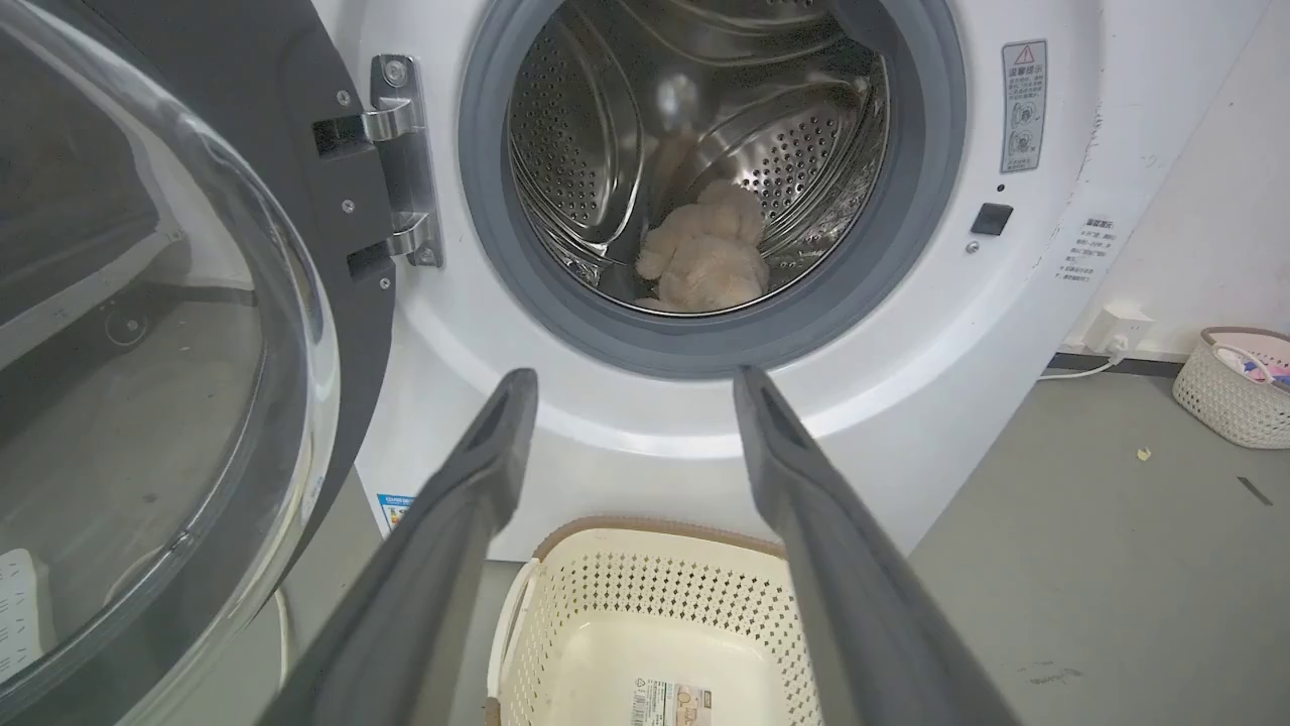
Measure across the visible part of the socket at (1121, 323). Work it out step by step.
Actual size ≈ 11.7 cm
Opposite edges: (1102, 354), (1133, 306)
Size in pixels = √((1133 − 1102)² + (354 − 306)²) = 57 px
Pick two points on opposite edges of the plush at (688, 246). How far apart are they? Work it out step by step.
Actual size ≈ 15.1 cm
Opposite edges: (641, 248), (757, 245)
Size in pixels = √((757 − 641)² + (248 − 245)²) = 116 px
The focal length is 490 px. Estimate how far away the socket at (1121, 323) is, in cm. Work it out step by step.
Depth = focal length × actual size ÷ size in pixels = 490 × 11.7 ÷ 57 = 100.6 cm
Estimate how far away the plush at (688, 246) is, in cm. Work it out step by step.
Depth = focal length × actual size ÷ size in pixels = 490 × 15.1 ÷ 116 = 63.8 cm
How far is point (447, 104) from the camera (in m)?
0.315
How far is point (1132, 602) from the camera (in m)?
0.621
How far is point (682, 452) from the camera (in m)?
0.466
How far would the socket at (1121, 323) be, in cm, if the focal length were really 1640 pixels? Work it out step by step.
Depth = focal length × actual size ÷ size in pixels = 1640 × 11.7 ÷ 57 = 336.6 cm
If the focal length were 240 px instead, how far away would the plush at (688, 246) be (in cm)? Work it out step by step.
Depth = focal length × actual size ÷ size in pixels = 240 × 15.1 ÷ 116 = 31.2 cm
